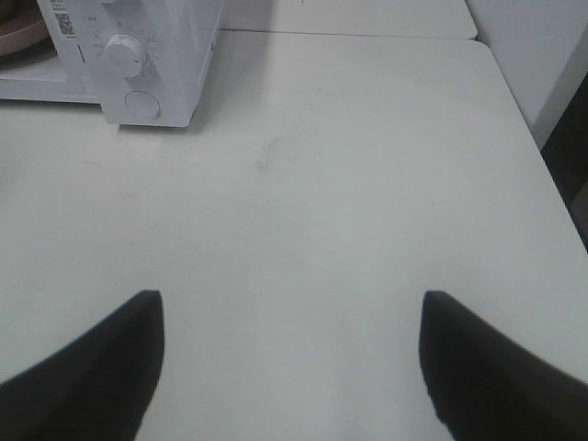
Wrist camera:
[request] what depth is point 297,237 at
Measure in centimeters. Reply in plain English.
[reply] The range from the camera to point 297,237 is 44.0 cm.
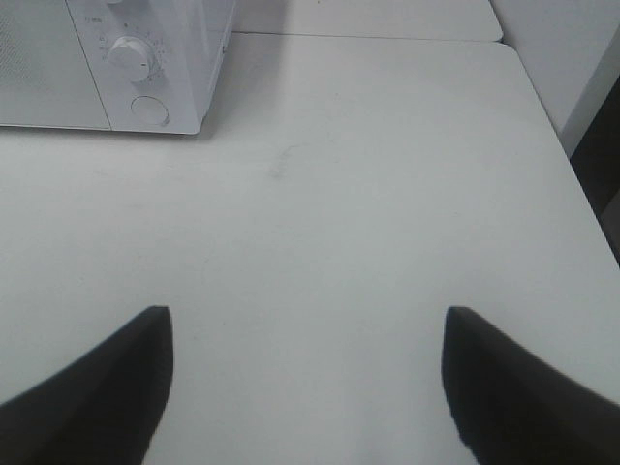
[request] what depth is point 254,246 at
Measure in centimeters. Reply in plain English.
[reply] The range from the camera to point 254,246 is 44.1 cm.
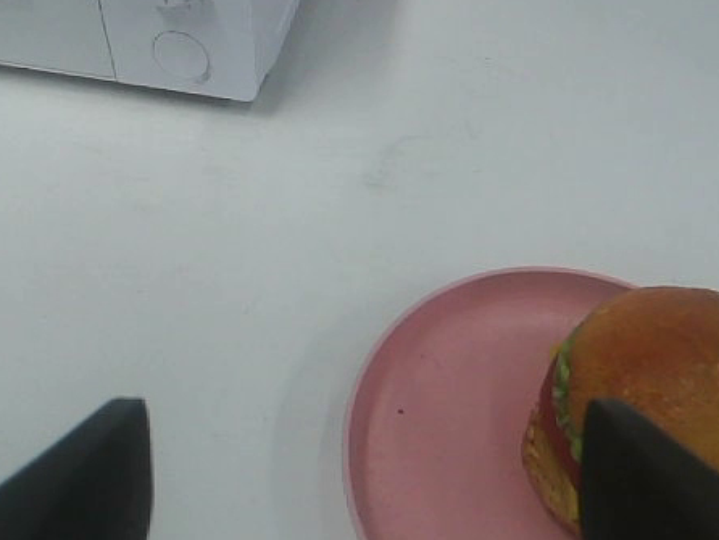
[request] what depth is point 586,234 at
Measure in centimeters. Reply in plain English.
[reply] The range from the camera to point 586,234 is 48.3 cm.
